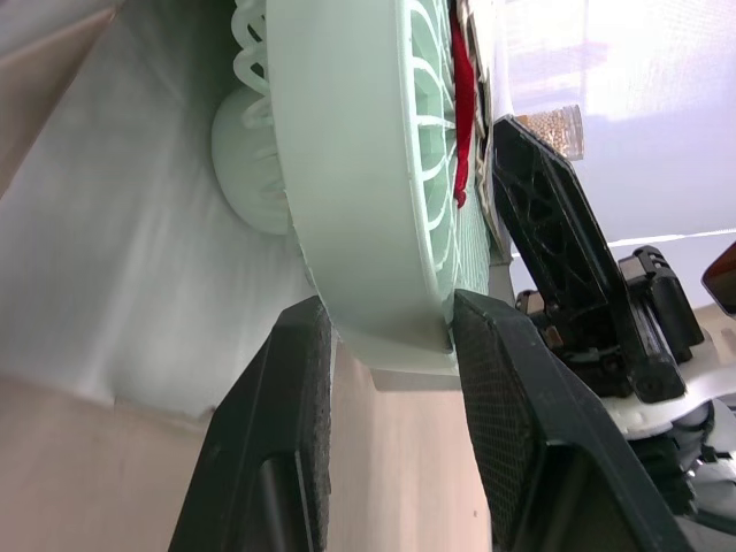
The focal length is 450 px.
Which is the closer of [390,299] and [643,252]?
[390,299]

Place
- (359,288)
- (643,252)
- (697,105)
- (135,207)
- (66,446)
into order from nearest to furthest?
1. (359,288)
2. (66,446)
3. (135,207)
4. (643,252)
5. (697,105)

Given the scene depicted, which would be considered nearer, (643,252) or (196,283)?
(196,283)

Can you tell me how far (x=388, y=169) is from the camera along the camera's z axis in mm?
66

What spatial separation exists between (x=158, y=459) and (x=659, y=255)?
182 mm

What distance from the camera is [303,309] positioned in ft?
0.270

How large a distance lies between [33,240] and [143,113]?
0.162 feet

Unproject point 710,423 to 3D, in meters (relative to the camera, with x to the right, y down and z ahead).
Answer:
(0.126, 0.055, 0.167)

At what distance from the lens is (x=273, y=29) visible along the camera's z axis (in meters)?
0.062

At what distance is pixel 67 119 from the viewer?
0.107 m

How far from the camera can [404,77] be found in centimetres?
6.2

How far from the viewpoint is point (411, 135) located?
0.064 m

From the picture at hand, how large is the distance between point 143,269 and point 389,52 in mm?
94

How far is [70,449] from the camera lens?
102 millimetres

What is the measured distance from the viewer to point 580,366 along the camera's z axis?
16.4 cm

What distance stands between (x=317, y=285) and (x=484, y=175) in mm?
88

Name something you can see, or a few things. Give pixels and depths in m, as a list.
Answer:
- red ribbon (464, 105): 0.118 m

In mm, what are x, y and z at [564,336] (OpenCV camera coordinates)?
(72, 23, 167)
